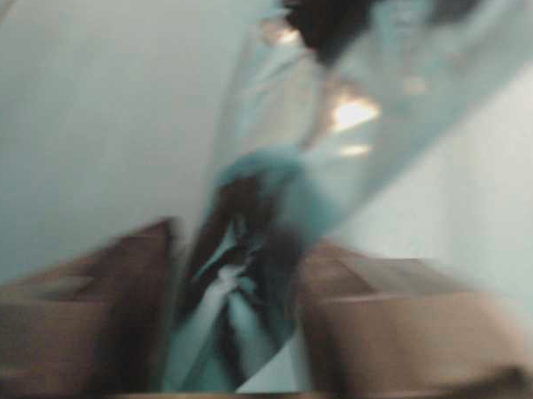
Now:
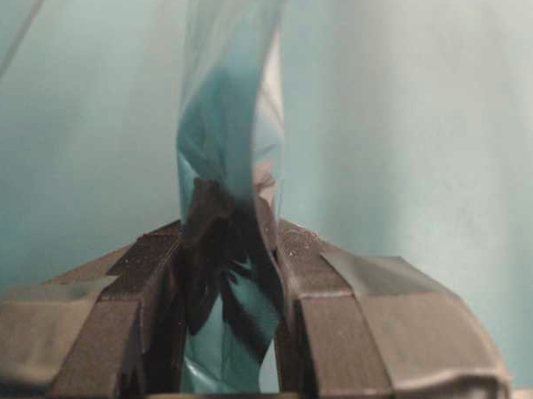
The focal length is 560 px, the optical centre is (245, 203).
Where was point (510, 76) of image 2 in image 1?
[464, 163]
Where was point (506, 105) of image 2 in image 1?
[458, 188]
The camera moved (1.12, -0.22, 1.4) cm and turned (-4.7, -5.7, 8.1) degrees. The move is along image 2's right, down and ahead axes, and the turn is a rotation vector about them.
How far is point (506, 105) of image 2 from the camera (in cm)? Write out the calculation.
Same point in image 1: (458, 188)
Lens distortion: small
With the camera's turn undone = (458, 188) rotated by (4.7, 5.7, -8.1) degrees = (518, 105)
Parallax in x = 518 − 506 = 12 px
Pixels from centre = 518 − 245 = 273 px
Depth = (focal length × move right − pixels from centre × move ahead) ÷ parallax = (560 × 1.12 − 273 × 1.4) ÷ 12 = (627.2 − 382.2) ÷ 12 = 245 ÷ 12 = 20.4 cm
